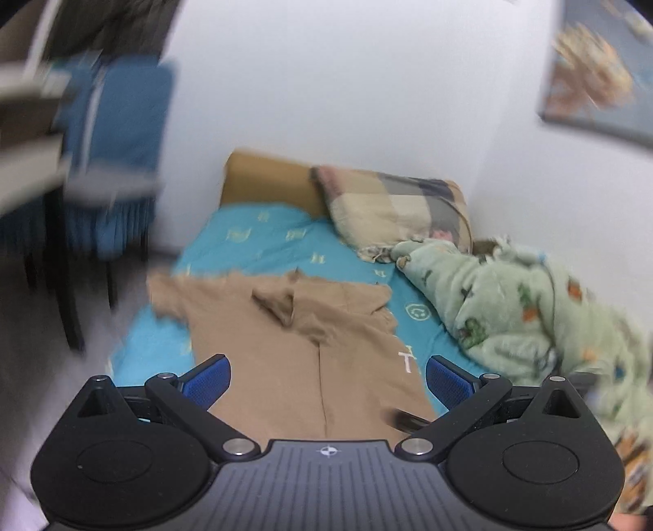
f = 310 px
**What distance separates the turquoise bedsheet at 253,241 from the camera?
A) 0.457 m
B) 0.270 m
C) 0.776 m
D) 1.315 m**
C

**Tell me how far into the scene the tan garment at 294,347 sits, measured from the camera.
A) 0.097 m
B) 0.469 m
C) 0.277 m
D) 0.164 m**
B

**the depth at the blue chair at 114,134?
A) 1.930 m
B) 0.425 m
C) 4.114 m
D) 0.905 m**
D

**For my depth test, please say which of the pale green patterned blanket at 531,314 and the plaid pillow at 396,204 is the farther object.
A) the pale green patterned blanket
B) the plaid pillow**
B

**Depth reading at the brown headboard at 265,179?
A) 0.489 m
B) 1.054 m**
B

**How far into the scene is the surface at 432,271, counting from the camera?
A) 7.711 m
B) 1.658 m
C) 0.769 m
D) 3.576 m**
C

**Which is further off, the surface at 348,336 or the surface at 237,150?
A) the surface at 348,336
B) the surface at 237,150**
B

**Which one's nearer, the surface at 372,219 or the surface at 448,273?
A) the surface at 448,273
B) the surface at 372,219**
A

